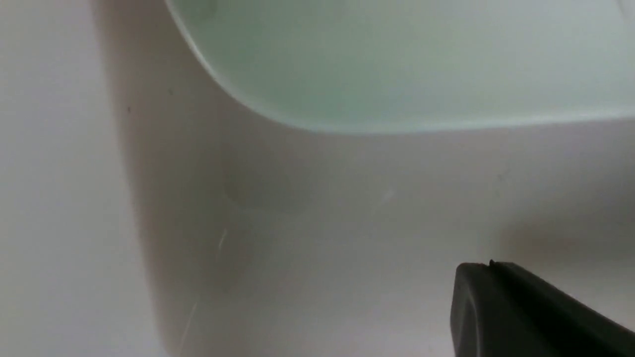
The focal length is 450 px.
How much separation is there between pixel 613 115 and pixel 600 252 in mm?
43

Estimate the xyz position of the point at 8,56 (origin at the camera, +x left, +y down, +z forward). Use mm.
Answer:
(86, -35, 123)

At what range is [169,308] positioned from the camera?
162mm

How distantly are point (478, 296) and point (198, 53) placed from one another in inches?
3.61

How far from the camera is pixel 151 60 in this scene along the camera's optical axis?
12.1 cm

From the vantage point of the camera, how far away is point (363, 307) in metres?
0.154

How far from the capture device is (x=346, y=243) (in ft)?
0.467

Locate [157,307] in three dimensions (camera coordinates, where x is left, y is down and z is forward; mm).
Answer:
(58, 44, 162)

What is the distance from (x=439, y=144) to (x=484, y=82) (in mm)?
20

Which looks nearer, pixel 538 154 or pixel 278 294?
pixel 538 154

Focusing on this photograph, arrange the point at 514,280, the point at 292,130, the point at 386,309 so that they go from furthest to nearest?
1. the point at 386,309
2. the point at 292,130
3. the point at 514,280

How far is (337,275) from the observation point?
0.149m

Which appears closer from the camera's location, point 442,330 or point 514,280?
point 514,280

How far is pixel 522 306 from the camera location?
0.313 ft

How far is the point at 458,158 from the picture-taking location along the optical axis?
0.126 meters

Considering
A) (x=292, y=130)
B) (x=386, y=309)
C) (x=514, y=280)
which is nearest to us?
(x=514, y=280)

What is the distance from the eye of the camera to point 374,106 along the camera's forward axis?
12.1 centimetres

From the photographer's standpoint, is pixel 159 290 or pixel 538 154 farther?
pixel 159 290

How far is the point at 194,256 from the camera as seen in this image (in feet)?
0.493

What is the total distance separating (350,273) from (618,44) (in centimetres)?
9.7

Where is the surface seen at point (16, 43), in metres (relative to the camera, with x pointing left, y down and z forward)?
(0.082, -0.038, 0.122)

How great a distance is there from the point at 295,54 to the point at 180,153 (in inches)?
1.82

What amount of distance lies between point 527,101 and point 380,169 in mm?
42
